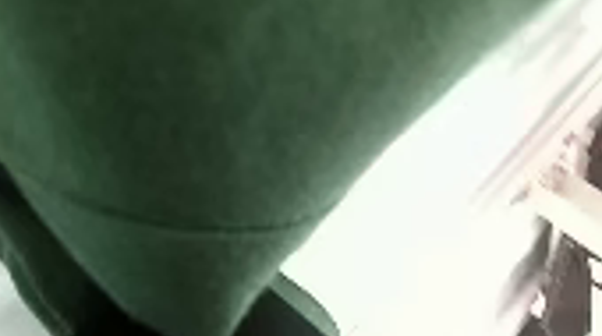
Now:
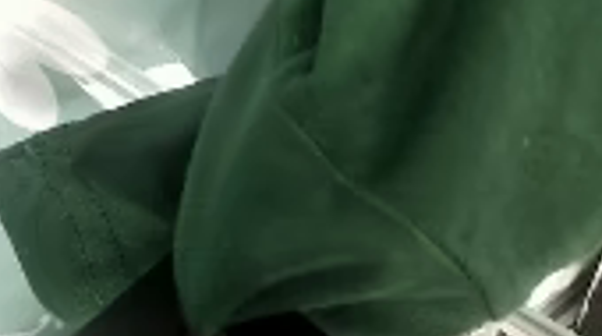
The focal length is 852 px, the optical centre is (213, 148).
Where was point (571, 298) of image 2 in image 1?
[531, 272]
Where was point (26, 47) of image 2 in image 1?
out of view
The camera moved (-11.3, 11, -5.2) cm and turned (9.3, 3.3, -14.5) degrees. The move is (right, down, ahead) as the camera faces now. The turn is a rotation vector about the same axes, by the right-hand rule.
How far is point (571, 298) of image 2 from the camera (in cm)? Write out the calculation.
Same point in image 1: (531, 272)
Lens distortion: small
Corrected for the turn = (531, 272) rotated by (-9.3, -3.3, 14.5) degrees = (430, 486)
Shift in y = 486 - 298 = 188 px
Pixels from centre = 486 - 148 = 338 px
Depth = (focal length * move down - pixels from centre * move ahead) / shift = (852 * 11 - 338 * (-5.2)) / 188 = (9372 - (-1757.6)) / 188 = 11129.6 / 188 = 59.2 cm
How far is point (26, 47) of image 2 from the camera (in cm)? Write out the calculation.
Same point in image 1: out of view, so can't triangulate
Depth by eye ~ 19.5 cm
